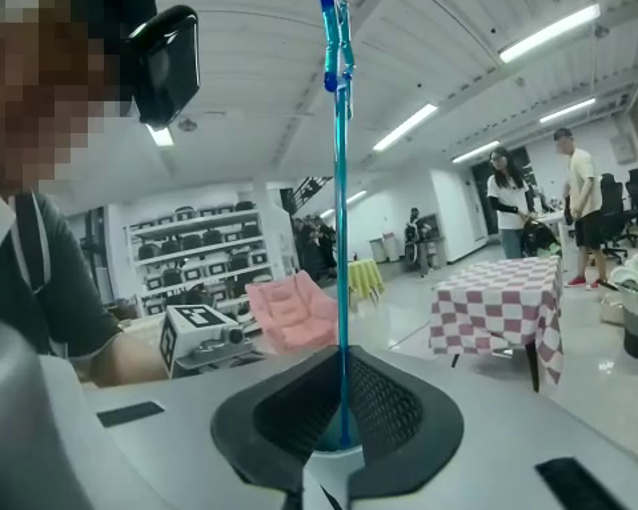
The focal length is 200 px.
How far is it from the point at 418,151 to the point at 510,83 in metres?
2.540

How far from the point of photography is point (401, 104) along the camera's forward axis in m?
2.420

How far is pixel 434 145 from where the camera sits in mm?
3910

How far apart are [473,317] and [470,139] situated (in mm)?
5072

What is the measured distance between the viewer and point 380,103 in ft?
7.799

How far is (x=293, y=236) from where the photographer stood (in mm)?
5764

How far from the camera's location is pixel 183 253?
2818 millimetres

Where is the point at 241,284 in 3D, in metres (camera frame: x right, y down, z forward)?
(-1.216, 0.461, 3.131)

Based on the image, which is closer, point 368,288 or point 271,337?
point 271,337

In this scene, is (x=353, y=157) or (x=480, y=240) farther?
(x=480, y=240)

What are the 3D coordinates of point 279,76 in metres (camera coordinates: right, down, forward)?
(-0.501, -1.910, 1.743)

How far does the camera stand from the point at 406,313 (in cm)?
238.8

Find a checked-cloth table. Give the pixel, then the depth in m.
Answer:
[500, 304], 0.675 m

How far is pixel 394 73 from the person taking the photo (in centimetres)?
180.3

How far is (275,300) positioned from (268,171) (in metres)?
2.751

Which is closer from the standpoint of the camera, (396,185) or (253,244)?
(253,244)

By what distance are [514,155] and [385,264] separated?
4.750m

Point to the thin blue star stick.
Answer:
(340, 237)

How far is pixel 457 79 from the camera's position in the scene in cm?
179.6
